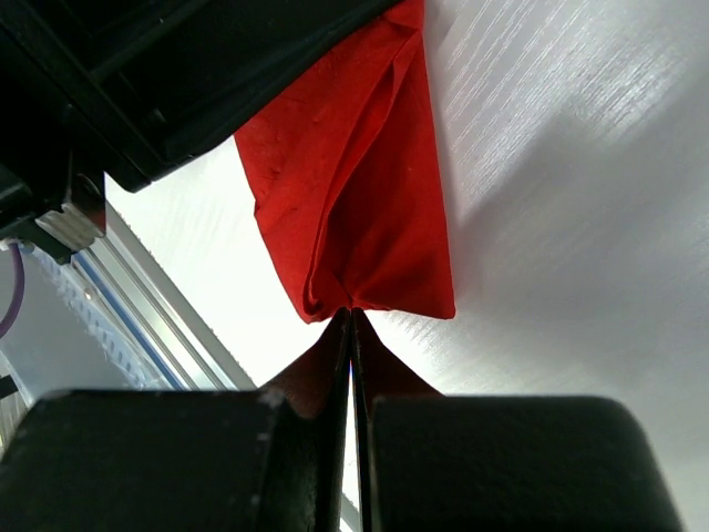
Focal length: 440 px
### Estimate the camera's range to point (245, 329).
224 millimetres.

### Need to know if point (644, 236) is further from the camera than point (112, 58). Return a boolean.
True

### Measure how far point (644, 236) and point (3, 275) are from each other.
569 millimetres.

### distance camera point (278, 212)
142 millimetres.

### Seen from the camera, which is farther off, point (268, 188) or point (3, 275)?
Point (3, 275).

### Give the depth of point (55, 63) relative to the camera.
72 millimetres.

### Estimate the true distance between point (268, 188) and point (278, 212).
11 millimetres.

